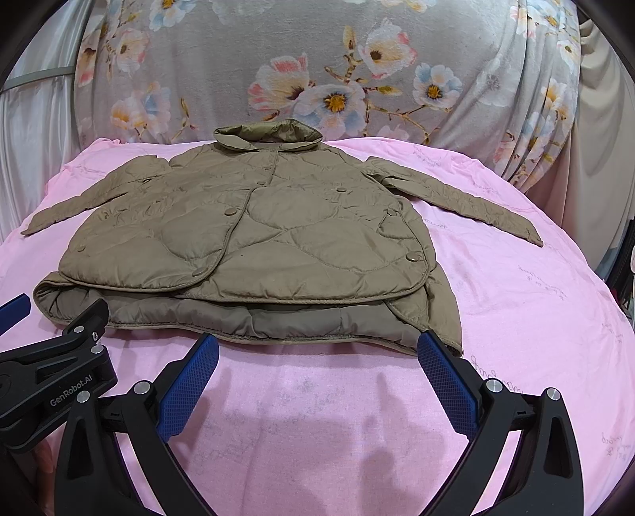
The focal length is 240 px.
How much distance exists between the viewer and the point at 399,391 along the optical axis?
0.20 metres

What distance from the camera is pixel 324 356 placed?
0.23 metres

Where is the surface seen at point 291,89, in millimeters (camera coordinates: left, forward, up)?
(80, 562, 501)

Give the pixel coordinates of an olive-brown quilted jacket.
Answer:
(257,234)

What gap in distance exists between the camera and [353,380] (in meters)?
0.21

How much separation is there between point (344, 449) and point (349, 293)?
0.14 metres

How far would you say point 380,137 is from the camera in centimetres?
68.7

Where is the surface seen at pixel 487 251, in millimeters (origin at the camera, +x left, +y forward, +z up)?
(-312, 381, 29)

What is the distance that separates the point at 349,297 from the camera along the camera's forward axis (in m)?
0.20

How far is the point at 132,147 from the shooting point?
56.1 cm

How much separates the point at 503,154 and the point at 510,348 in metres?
0.75

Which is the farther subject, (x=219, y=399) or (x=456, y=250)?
(x=456, y=250)

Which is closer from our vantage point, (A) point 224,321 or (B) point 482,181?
(A) point 224,321

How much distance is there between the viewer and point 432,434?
17.1 cm

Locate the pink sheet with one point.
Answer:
[536,317]

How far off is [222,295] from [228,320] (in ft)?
0.07

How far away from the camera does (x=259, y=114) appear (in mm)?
616

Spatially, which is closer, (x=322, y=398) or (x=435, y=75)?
(x=322, y=398)

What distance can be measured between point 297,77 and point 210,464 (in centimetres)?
79.2
